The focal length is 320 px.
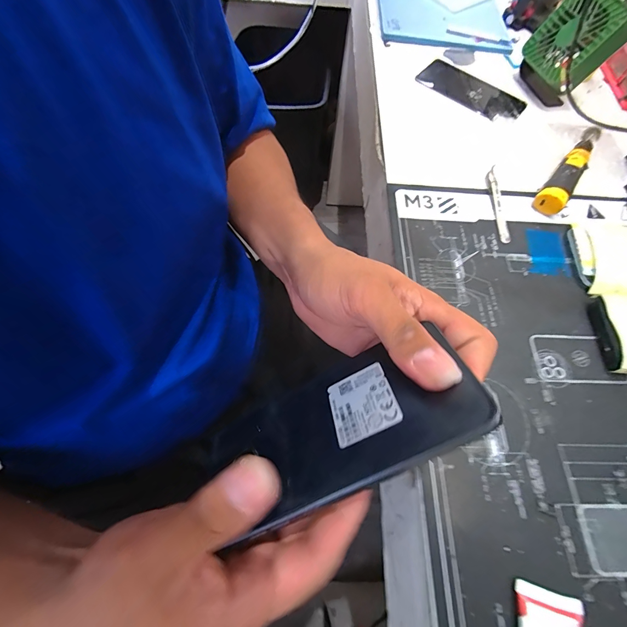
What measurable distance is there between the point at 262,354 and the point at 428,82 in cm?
46.7

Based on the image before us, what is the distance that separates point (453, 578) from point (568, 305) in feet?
0.92

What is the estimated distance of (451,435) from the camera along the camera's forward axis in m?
0.14

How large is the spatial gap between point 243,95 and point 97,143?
0.17m

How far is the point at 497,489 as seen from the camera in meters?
0.26

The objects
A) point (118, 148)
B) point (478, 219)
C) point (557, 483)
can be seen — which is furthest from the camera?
point (478, 219)

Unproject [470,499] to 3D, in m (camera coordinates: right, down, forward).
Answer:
(0.124, 0.147, 0.253)

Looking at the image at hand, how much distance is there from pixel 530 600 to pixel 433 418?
19.5 centimetres

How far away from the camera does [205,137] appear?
0.24 metres

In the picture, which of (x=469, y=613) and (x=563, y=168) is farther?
(x=563, y=168)

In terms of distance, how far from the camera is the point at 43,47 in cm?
14.3

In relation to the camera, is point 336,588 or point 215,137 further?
point 336,588

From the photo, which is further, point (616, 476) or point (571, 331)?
point (571, 331)

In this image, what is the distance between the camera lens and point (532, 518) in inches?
9.85

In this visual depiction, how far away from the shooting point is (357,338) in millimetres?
235

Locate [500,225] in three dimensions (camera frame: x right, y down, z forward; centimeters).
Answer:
(21.7, -10.2, 37.2)

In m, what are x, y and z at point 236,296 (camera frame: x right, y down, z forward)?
(-0.088, -0.020, 0.367)

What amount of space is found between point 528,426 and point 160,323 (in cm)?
32.4

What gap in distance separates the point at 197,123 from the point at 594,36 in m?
0.52

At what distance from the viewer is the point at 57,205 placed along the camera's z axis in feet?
0.54

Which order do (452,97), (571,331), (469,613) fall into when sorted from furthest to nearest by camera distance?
(452,97) > (571,331) > (469,613)

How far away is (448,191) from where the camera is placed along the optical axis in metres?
0.39

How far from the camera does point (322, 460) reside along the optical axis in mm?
160
